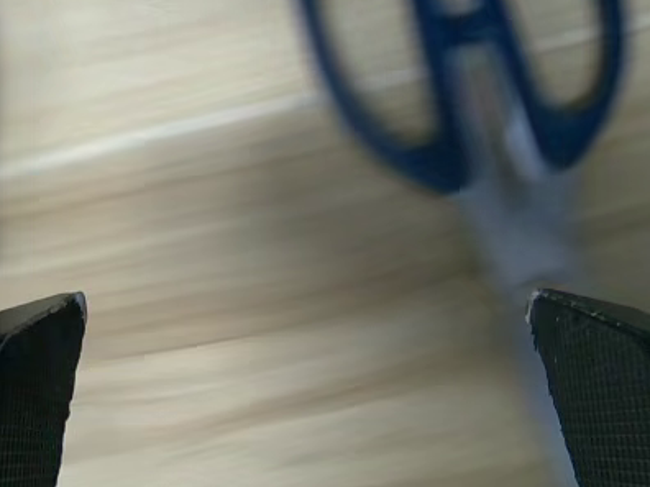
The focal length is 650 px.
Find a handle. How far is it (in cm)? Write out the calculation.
Location: (565, 130)
Edges: (491, 36), (621, 1)
Apparent size = sqrt((621 - 491)^2 + (36 - 1)^2) = 135 px
Physical size: about 3.5 cm
Distance = focal length * physical size / apparent size = 650 * 3.5 / 135 = 16.9 cm
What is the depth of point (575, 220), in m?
0.163
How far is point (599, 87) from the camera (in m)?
0.165
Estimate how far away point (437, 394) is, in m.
0.159
